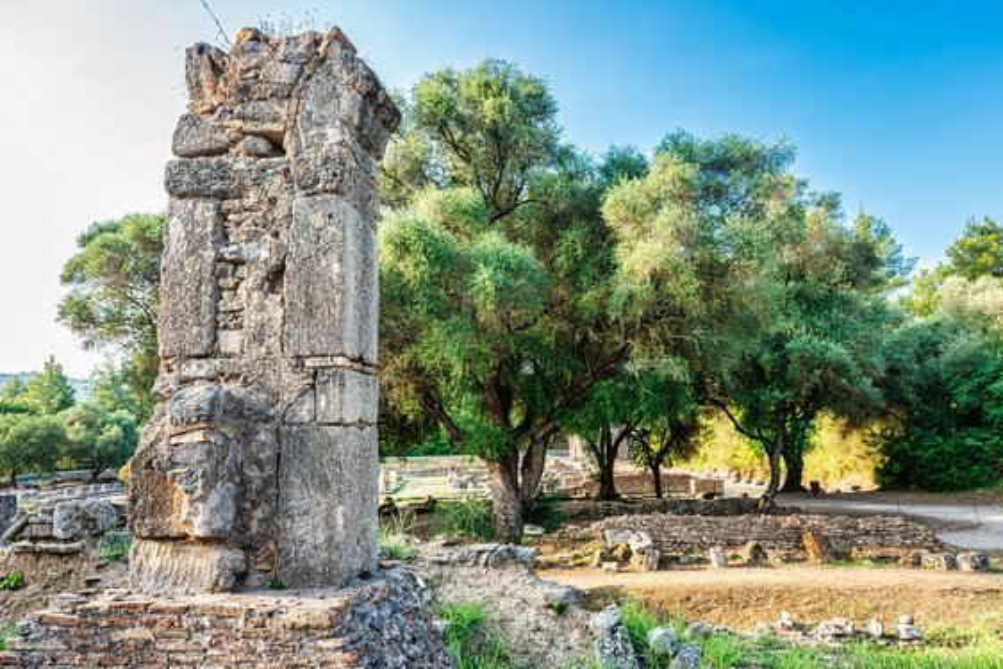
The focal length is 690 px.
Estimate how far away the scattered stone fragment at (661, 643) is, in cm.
583.6
